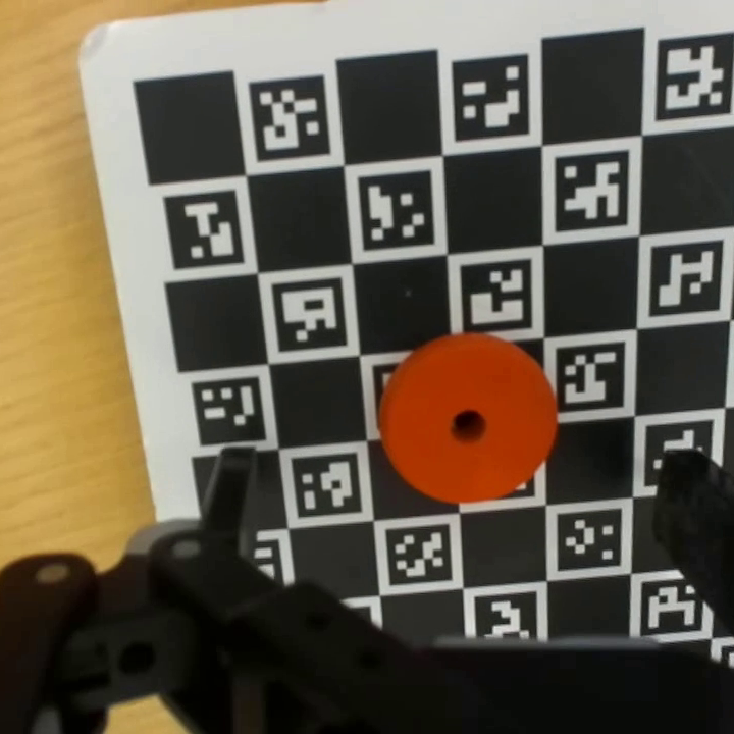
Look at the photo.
### How wide is the orange disc at x=466, y=411 where the fingers would close on it? (in cm)
3.7

### Please report the distance between the lens and the checkered board. (in cm)
15.3

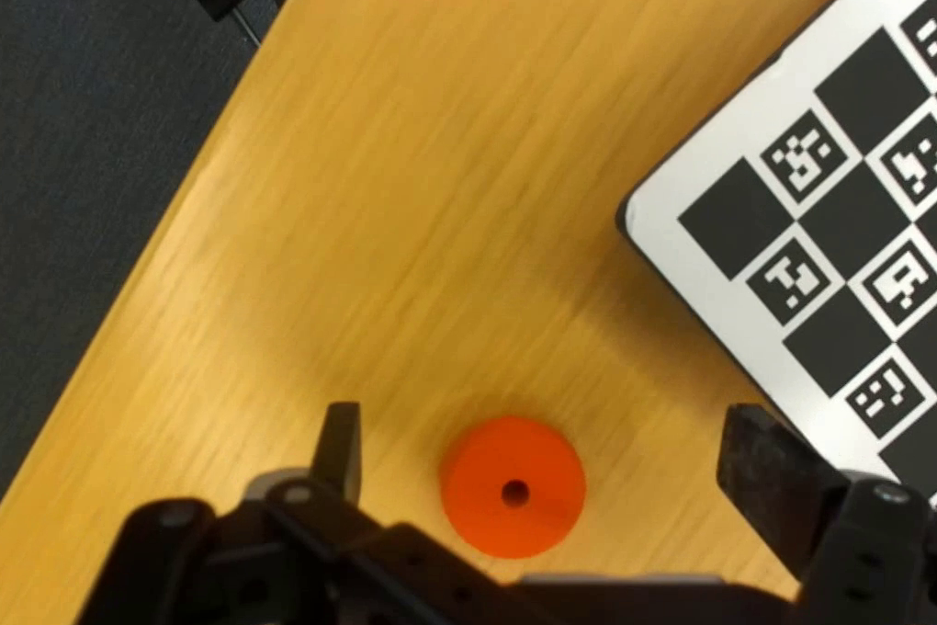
### Please report the distance between the lens and the orange disc. (in cm)
17.1

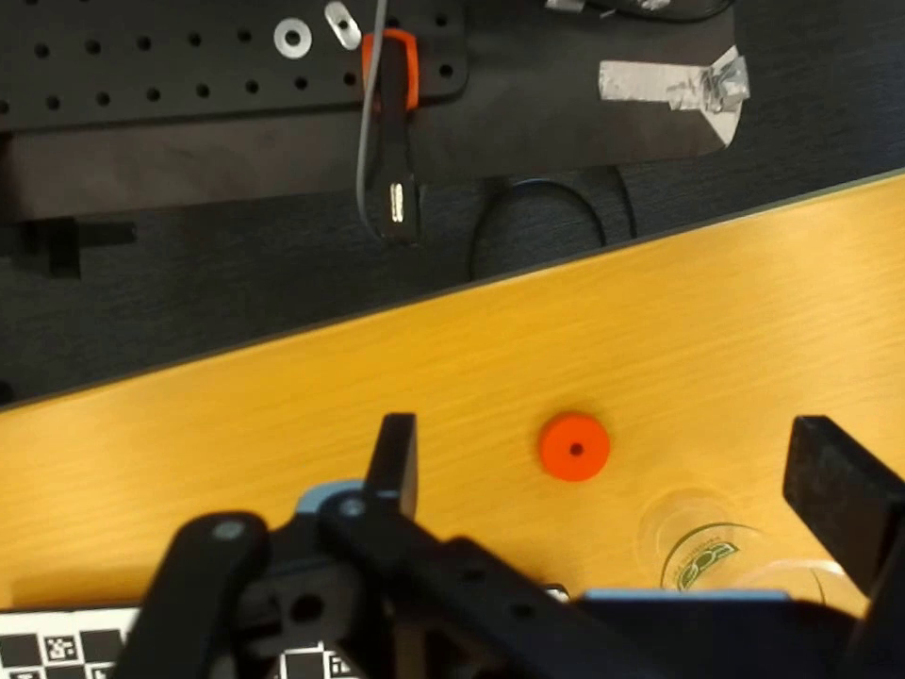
### Please report the distance between the lens and the checkered board at x=38, y=644. (in cm)
34.9

